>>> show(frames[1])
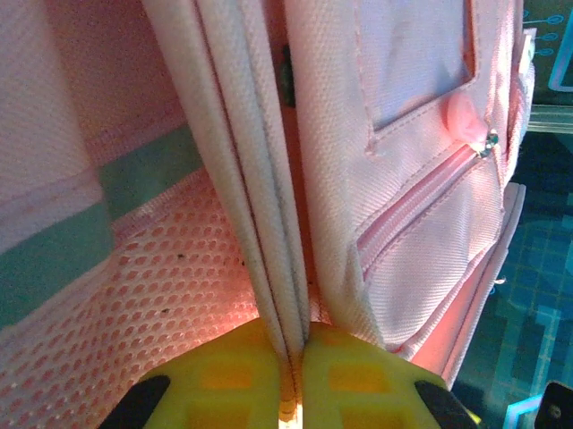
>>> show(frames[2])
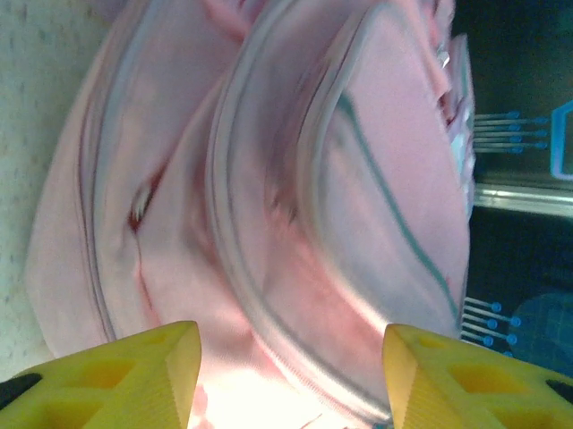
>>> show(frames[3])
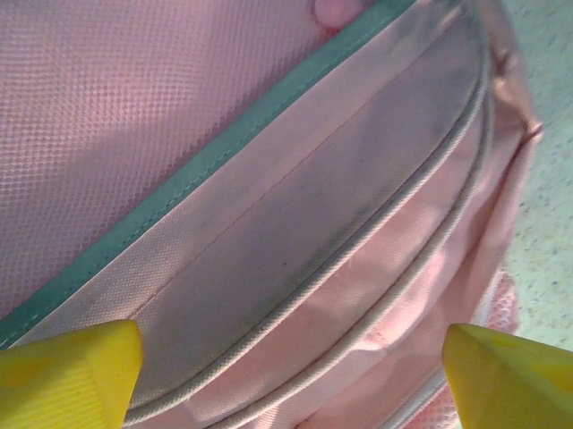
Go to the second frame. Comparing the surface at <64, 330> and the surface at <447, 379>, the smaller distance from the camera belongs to the surface at <447, 379>.
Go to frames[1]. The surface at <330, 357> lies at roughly seven centimetres from the camera.
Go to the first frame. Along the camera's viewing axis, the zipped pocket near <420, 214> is thirteen centimetres out.
